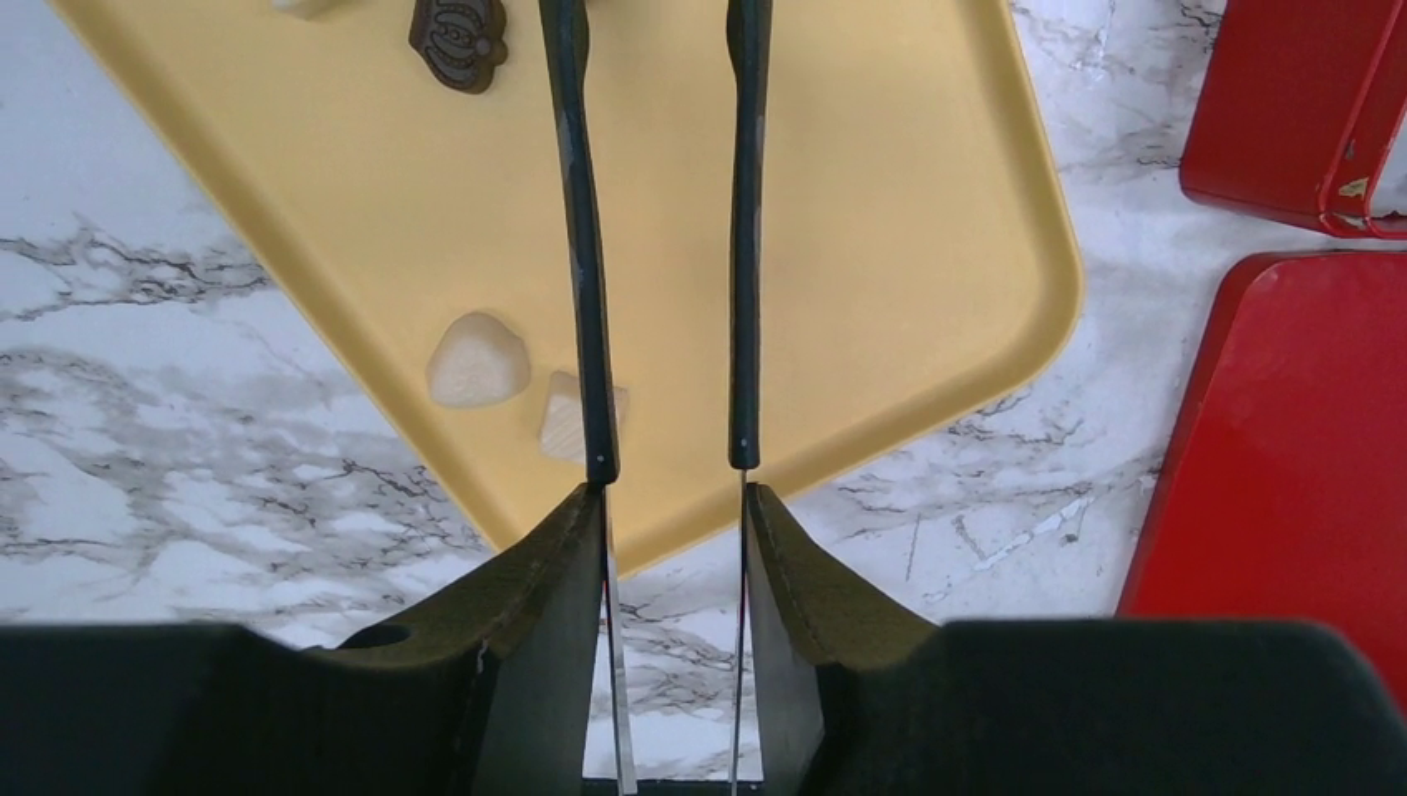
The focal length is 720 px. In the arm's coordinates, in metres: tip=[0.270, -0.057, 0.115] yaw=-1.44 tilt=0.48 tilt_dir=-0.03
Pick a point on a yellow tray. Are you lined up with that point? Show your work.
Yellow tray: at (384, 181)
Where the gripper would land: (660, 347)
Gap right in the image ≈ -0.081 m
Gap up in the image ≈ 0.054 m
Image right, in the arm's axes = (cos(yaw), sin(yaw)) = (cos(-1.44), sin(-1.44)) = (0.130, -0.991)
Image up, in the arm's axes = (-sin(yaw), cos(yaw)) = (0.991, 0.130)
Move = gap right · image right + gap up · image up = -0.081 · (0.130, -0.991) + 0.054 · (0.991, 0.130) = (0.043, 0.087) m
Goal = tip + move = (0.270, -0.057) + (0.043, 0.087) = (0.313, 0.030) m
Length of the move = √(0.043² + 0.087²) = 0.097 m
Lined up (within 0.02 m)? 0.097 ≥ 0.02, so no
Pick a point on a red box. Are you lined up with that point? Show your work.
Red box: at (1301, 103)
Where the gripper would land: (660, 347)
Gap right in the image ≈ 0.170 m
Gap up in the image ≈ 0.076 m
Image right, in the arm's axes = (cos(yaw), sin(yaw)) = (cos(-1.44), sin(-1.44)) = (0.130, -0.991)
Image up, in the arm's axes = (-sin(yaw), cos(yaw)) = (0.991, 0.130)
Move = gap right · image right + gap up · image up = 0.170 · (0.130, -0.991) + 0.076 · (0.991, 0.130) = (0.097, -0.159) m
Goal = tip + move = (0.270, -0.057) + (0.097, -0.159) = (0.367, -0.216) m
Length of the move = √(0.097² + (-0.159)²) = 0.186 m
Lined up (within 0.02 m)? 0.186 ≥ 0.02, so no
